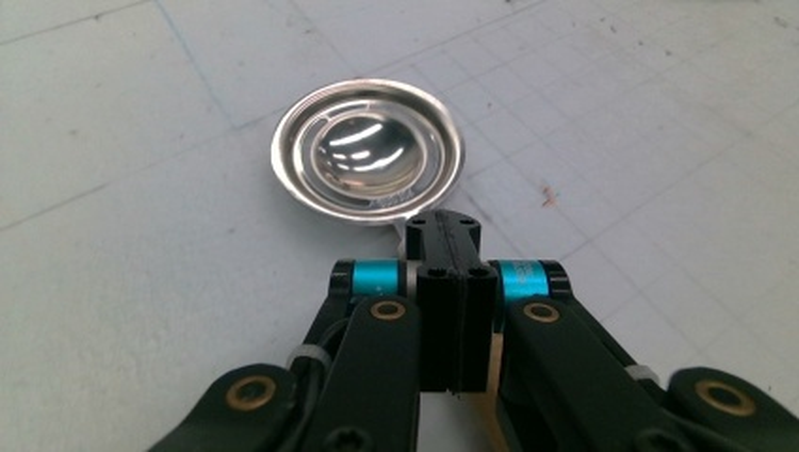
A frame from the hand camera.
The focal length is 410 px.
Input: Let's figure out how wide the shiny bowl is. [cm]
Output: 7.8 cm
